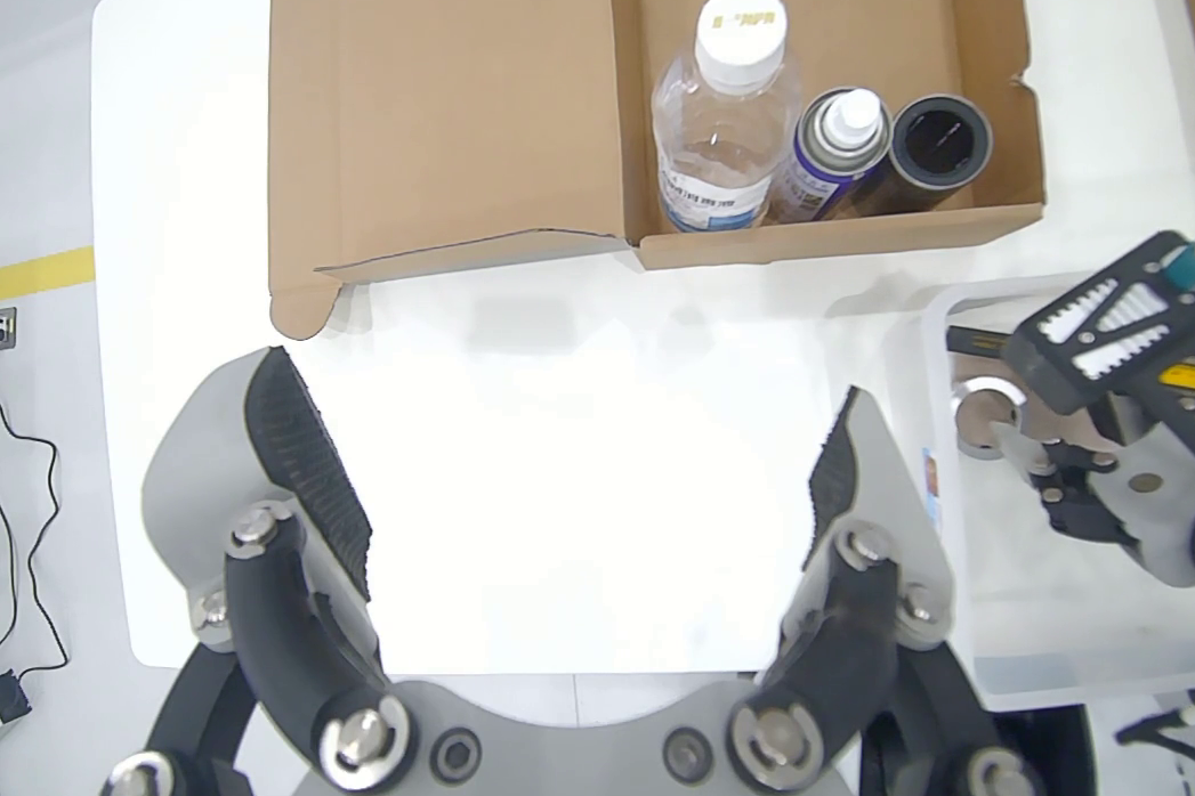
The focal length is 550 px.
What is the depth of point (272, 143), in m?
0.398
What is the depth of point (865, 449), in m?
0.100
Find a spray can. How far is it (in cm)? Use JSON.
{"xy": [840, 141], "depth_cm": 24.8}
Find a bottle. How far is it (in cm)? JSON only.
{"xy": [728, 100], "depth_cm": 20.7}
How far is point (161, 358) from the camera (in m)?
0.440
